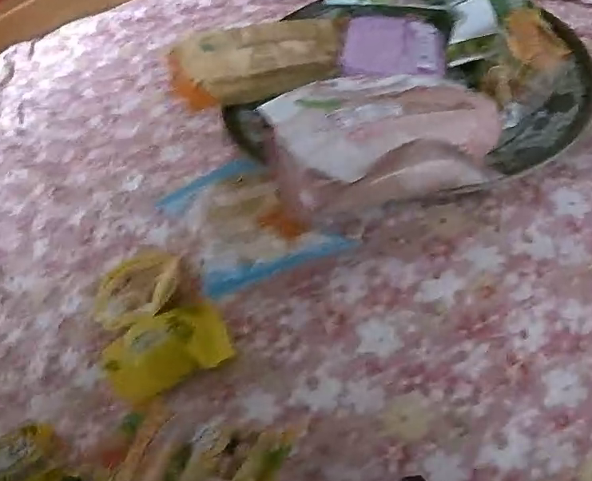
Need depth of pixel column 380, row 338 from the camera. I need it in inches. 6 in.
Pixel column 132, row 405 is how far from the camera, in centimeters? 15 cm.
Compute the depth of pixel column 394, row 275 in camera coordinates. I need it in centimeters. 16 cm.
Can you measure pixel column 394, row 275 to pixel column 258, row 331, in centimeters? 5 cm.
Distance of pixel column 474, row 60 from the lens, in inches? 8 in.
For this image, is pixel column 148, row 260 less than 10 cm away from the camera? No.
